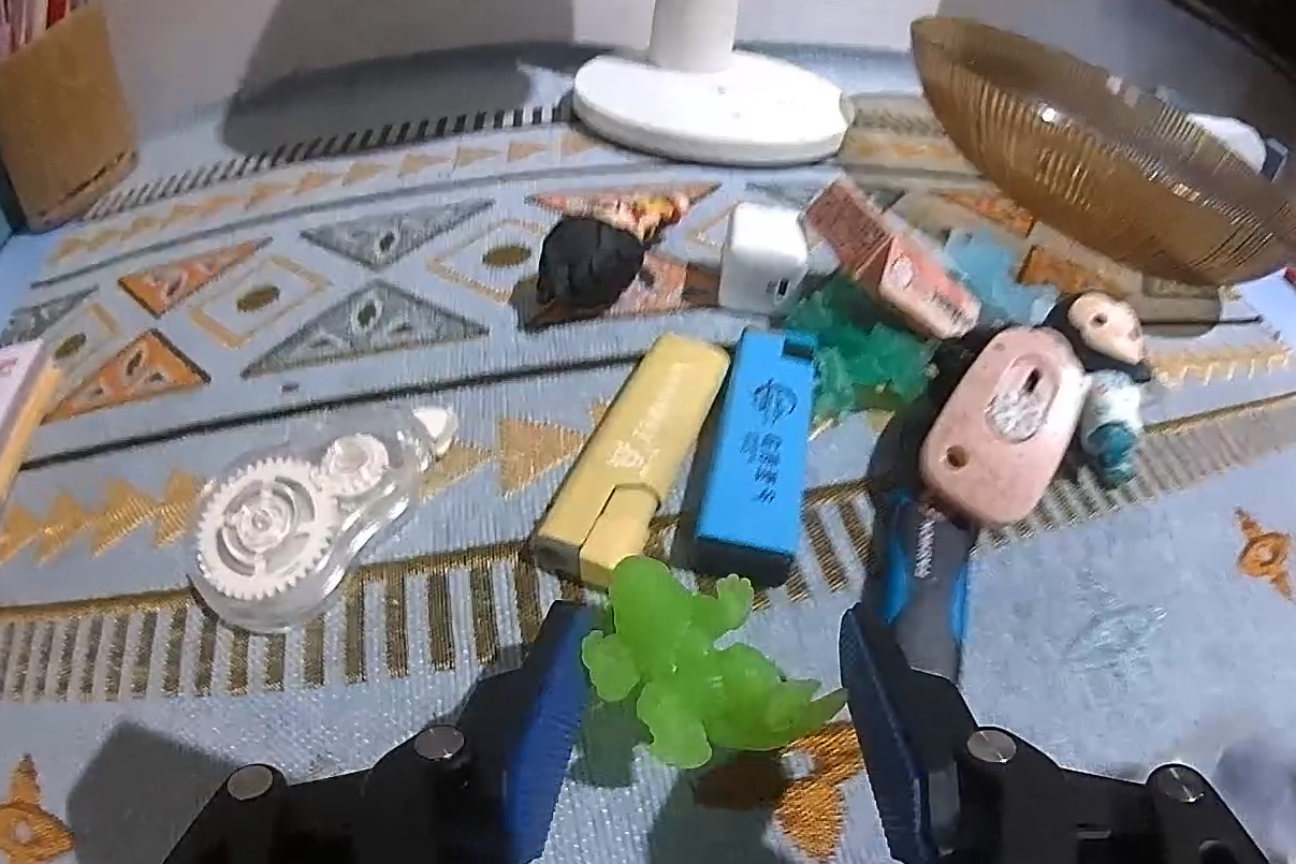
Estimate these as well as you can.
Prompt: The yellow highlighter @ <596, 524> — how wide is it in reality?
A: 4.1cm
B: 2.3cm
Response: B: 2.3cm

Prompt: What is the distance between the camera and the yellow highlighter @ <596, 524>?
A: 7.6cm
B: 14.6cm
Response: B: 14.6cm

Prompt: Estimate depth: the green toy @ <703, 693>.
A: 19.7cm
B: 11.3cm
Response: B: 11.3cm

